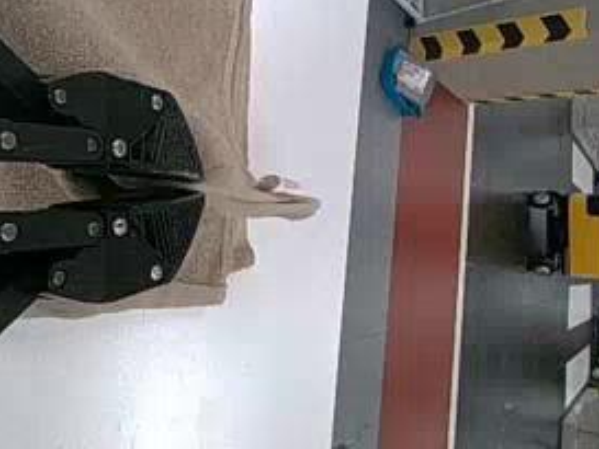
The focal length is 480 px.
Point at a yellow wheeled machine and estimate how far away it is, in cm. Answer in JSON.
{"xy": [575, 220], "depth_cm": 402.6}
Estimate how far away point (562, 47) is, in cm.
206.2
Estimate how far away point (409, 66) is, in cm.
209.5
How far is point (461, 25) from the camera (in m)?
2.183
